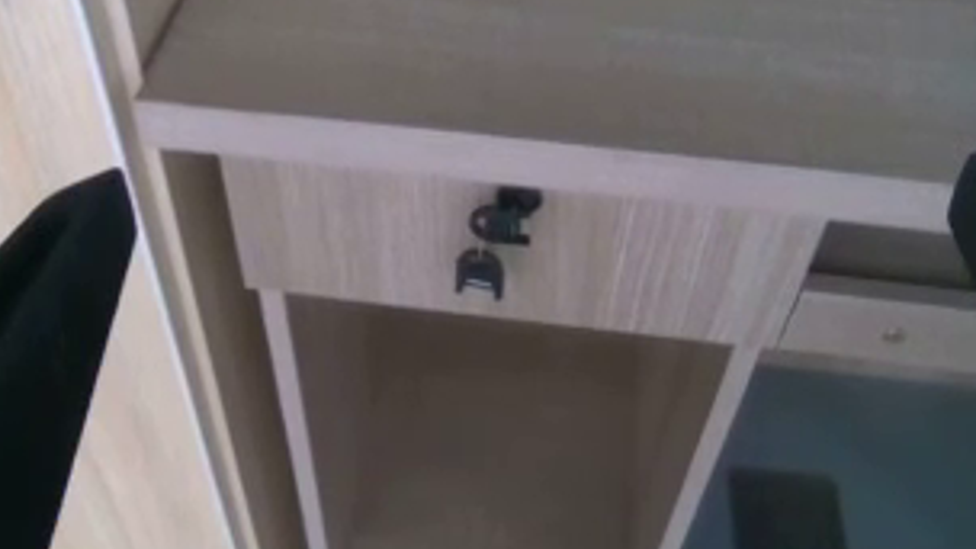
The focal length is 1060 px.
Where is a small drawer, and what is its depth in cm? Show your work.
Location: (637, 268)
Edge pixels: (235, 225), (794, 282)
Apparent size = sqrt((794 - 235)**2 + (282 - 225)**2) = 562 px
Physical size ~ 26.3 cm
Distance = focal length * physical size / apparent size = 1060 * 26.3 / 562 = 49.6 cm
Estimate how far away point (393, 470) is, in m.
0.907
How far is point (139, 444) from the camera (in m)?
0.650
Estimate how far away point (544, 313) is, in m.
0.525
